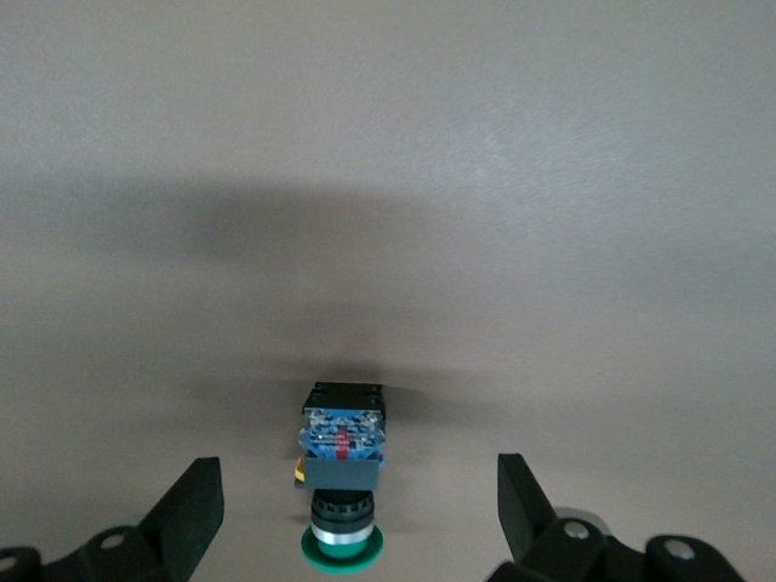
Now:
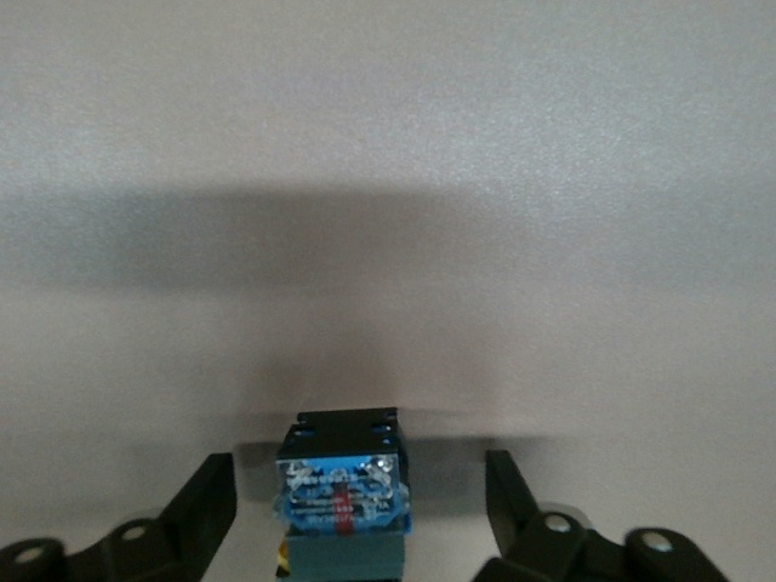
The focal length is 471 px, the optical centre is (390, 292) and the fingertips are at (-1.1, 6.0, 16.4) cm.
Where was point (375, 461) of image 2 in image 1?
[366, 414]
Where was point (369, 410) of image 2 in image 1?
[363, 384]
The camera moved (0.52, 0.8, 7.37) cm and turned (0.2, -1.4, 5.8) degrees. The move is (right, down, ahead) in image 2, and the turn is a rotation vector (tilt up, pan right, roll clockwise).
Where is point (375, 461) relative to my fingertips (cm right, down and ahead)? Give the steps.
Match in image 1: (366, 414)
Lens distortion: small
Corrected for the turn = (366, 414) rotated by (-0.2, 1.4, -5.8) degrees = (390, 417)
Disparity in y = 417 - 461 = -44 px
Pixels from centre = 417 - 292 = 125 px
Depth = (focal length * move down - pixels from centre * move ahead) / disparity = (471 * 0.8 - 125 * 7.37) / (-44) = (376.8 - 921.25) / (-44) = -544.45 / (-44) = 12.4 cm
Right of the camera = (x - centre x) * depth / focal length = (375 - 390) * 12.4 / 471 = -0.4 cm
Down from the camera = (y - centre y) * depth / focal length = (461 - 292) * 12.4 / 471 = 4.4 cm
Offset = (right, down, depth) - fingertips = (-0.4, 4.4, 12.4) - (-1.1, 6.0, 16.4) = (0.7, -1.6, -4.0) cm
Between the fingers? no
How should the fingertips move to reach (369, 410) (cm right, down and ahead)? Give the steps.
Match in image 1: (363, 384)
Lens distortion: small
Corrected for the turn = (363, 384) rotated by (-0.2, 1.4, -5.8) degrees = (384, 387)
Disparity in y = 387 - 410 = -23 px
Pixels from centre = 387 - 292 = 95 px
Depth = (focal length * move down - pixels from centre * move ahead) / disparity = (471 * 0.8 - 95 * 7.37) / (-23) = (376.8 - 700.15) / (-23) = -323.35 / (-23) = 14.1 cm
Right of the camera = (x - centre x) * depth / focal length = (369 - 390) * 14.1 / 471 = -0.6 cm
Down from the camera = (y - centre y) * depth / focal length = (410 - 292) * 14.1 / 471 = 3.5 cm
Offset = (right, down, depth) - fingertips = (-0.6, 3.5, 14.1) - (-1.1, 6.0, 16.4) = (0.5, -2.5, -2.3) cm
Between the fingers? no
